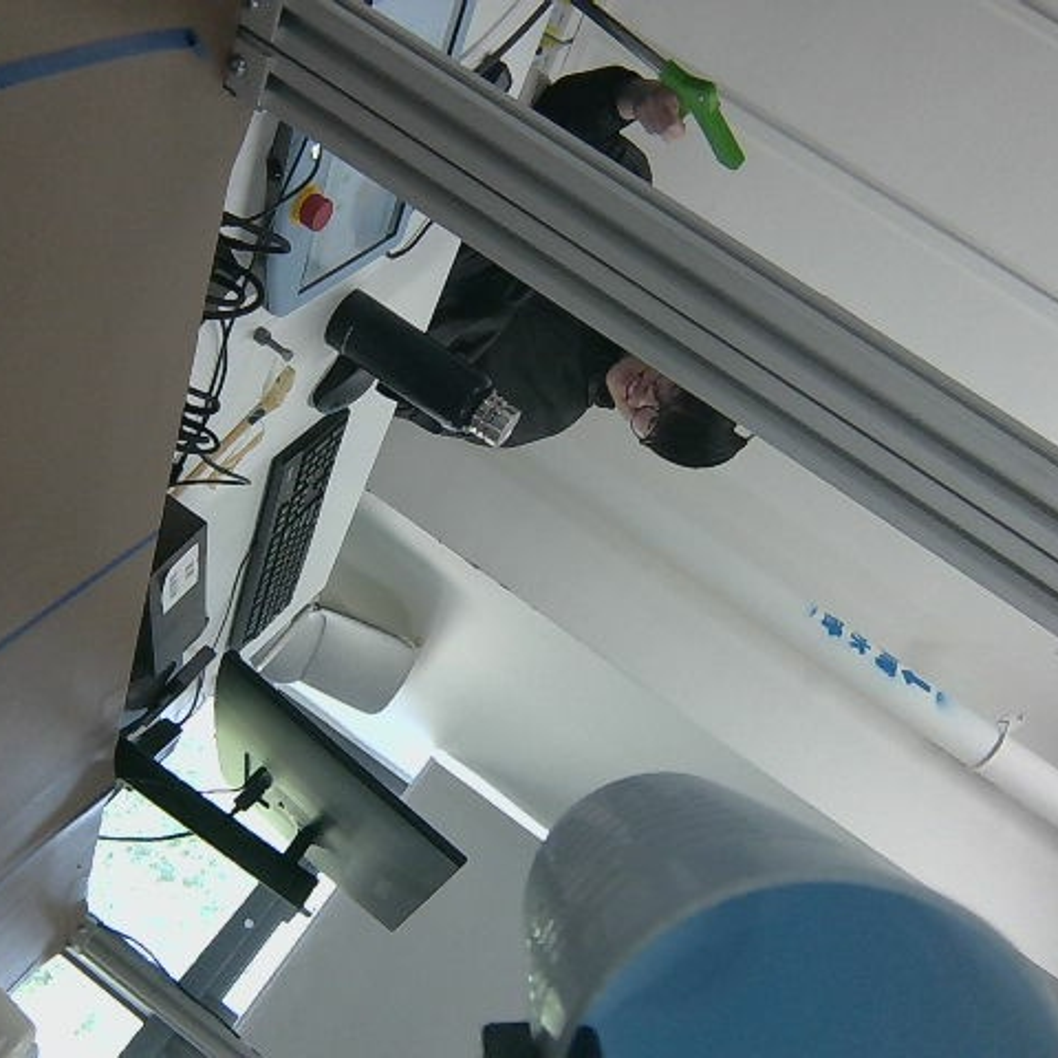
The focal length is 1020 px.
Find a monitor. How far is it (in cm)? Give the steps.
Location: (325, 803)
Edges: (214, 706), (433, 894)
Span in the image = sqrt((433 - 214)**2 + (894 - 706)**2) = 289 px
Real span ~ 31.6 cm
Distance = focal length * real span / span in the image = 1020 * 31.6 / 289 = 111.5 cm
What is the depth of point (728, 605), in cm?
257.0
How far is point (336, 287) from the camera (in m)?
1.073
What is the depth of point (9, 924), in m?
1.067
